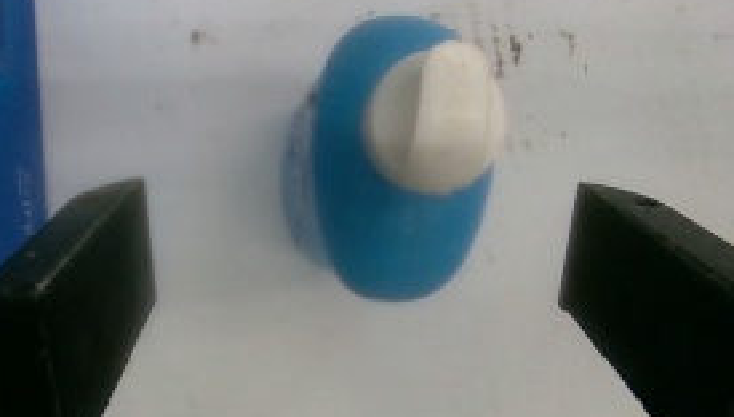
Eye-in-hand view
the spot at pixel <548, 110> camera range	14 in
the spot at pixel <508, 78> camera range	13 in
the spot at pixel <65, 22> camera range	11 in
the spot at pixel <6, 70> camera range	10 in
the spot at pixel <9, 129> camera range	10 in
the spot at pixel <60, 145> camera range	11 in
